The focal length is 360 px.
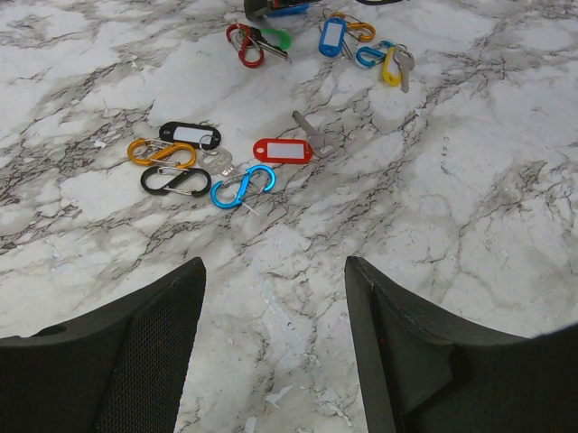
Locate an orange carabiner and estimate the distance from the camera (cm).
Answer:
[158, 152], 26.9 cm

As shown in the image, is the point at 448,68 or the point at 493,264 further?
the point at 448,68

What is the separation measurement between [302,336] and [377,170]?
15.1 cm

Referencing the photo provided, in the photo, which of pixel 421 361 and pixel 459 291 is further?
pixel 459 291

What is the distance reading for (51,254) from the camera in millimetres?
231

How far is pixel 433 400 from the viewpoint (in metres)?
0.06

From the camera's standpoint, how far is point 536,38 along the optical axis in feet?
1.37

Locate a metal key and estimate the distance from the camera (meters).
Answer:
(312, 135), 0.303 meters

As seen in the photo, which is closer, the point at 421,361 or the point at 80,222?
the point at 421,361

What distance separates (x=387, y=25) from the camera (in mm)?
383

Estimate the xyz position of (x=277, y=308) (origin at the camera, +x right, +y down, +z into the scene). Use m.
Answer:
(-0.010, 0.059, 0.239)

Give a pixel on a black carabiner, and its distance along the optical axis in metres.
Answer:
(174, 180), 0.260 metres

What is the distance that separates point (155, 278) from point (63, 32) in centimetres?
24.5

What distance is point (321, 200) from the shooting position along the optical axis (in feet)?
0.92

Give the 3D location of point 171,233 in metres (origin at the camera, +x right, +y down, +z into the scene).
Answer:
(-0.085, 0.008, 0.249)

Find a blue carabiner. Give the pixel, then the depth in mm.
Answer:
(242, 185), 268 mm

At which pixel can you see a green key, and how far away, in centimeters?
[281,36], 34.7 centimeters

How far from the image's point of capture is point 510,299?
269mm

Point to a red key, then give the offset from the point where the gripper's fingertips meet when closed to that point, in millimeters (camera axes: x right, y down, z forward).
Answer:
(283, 150), offset (0, -77, 141)

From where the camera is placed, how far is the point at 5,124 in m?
0.27

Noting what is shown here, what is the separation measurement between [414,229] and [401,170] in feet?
0.18

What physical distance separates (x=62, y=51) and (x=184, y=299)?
0.30m

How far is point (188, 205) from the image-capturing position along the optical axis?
26.0cm
